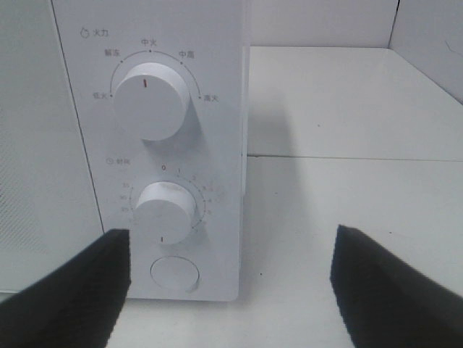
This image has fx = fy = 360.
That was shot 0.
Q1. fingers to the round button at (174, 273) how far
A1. about 159 millimeters

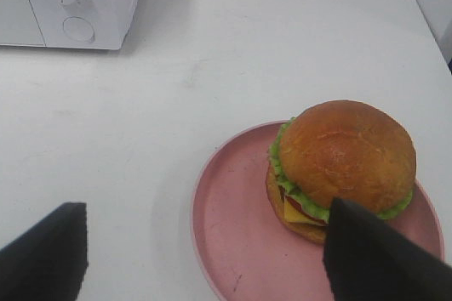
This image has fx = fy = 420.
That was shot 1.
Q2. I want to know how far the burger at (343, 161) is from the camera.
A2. about 311 millimeters

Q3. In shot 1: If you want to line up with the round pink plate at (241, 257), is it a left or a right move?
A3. right

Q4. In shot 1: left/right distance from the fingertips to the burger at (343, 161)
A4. right by 103 millimeters

